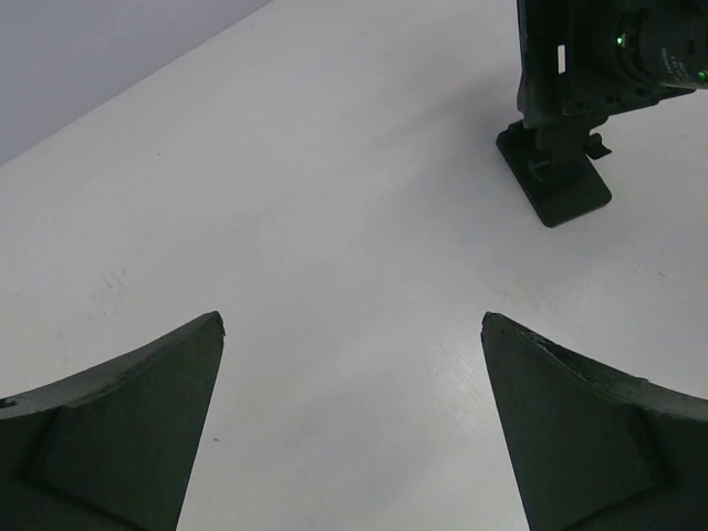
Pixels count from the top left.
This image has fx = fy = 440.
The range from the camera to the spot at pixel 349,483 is 37.7 cm.
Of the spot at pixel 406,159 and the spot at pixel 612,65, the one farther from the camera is the spot at pixel 406,159.
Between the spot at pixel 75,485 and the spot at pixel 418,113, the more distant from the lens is the spot at pixel 418,113.
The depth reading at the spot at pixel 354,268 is 43.5 cm.
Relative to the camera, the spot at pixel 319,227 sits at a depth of 45.2 cm.
